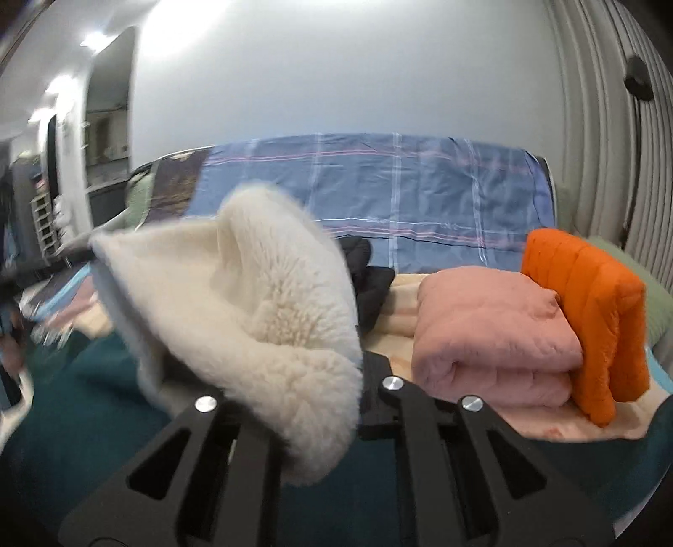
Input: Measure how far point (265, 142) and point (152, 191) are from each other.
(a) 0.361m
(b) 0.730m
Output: b
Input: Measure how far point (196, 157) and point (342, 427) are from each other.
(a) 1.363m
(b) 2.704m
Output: a
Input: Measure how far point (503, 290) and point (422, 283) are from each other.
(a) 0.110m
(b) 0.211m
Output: b
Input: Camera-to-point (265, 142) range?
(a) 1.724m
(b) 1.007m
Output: b
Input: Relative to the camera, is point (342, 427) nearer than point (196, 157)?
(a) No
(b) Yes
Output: b
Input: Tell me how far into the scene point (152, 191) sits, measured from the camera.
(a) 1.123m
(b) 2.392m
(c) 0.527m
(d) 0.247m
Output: a
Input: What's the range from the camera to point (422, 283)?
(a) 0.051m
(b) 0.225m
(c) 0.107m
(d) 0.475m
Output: d
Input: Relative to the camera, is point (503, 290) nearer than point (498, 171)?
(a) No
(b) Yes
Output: b
